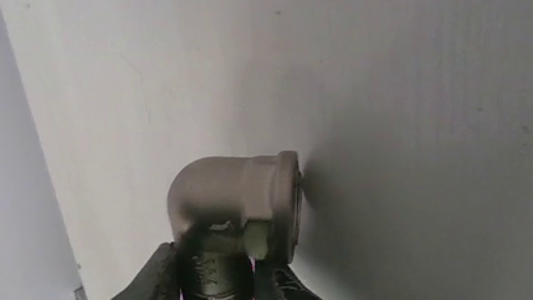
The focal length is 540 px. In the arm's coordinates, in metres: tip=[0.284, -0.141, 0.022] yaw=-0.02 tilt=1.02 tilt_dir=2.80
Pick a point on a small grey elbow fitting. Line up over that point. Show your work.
Small grey elbow fitting: pixel (234, 197)
Going straight down, the gripper lands at: (272, 232)
Gap right in the image ≈ 0.009 m, ignoring height (the point only appears left of the landing spot because of the viewpoint)
Gap up in the image ≈ 0.026 m
Image right, in the arm's axes = (cos(yaw), sin(yaw)) = (cos(-0.02), sin(-0.02)) = (1.000, -0.020)
Image up, in the arm's axes = (-sin(yaw), cos(yaw)) = (0.020, 1.000)
Move = gap right × image right + gap up × image up = 0.009 × (1.000, -0.020) + 0.026 × (0.020, 1.000) = (0.010, 0.026) m
Target = tip + move = (0.284, -0.141) + (0.010, 0.026) = (0.294, -0.115) m
Distance to move = √(0.010² + 0.026²) = 0.028 m
Lined up before moving (within 0.02 m)? 0.028 ≥ 0.02, so no
